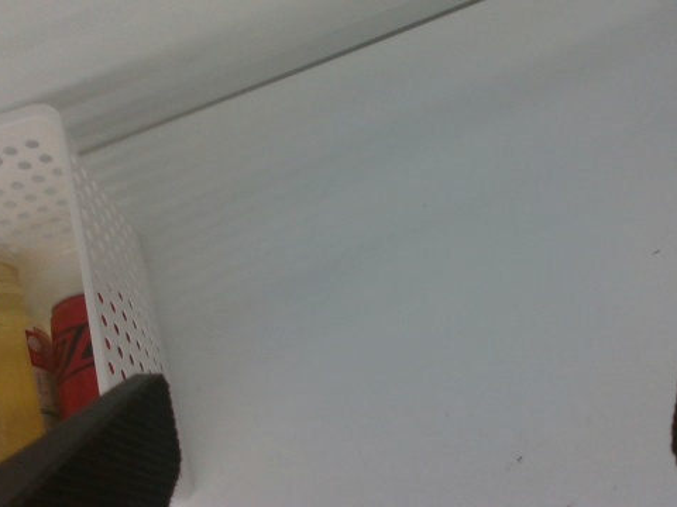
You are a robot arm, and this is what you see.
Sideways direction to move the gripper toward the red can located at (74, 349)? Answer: left
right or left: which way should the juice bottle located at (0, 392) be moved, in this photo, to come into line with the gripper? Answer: right
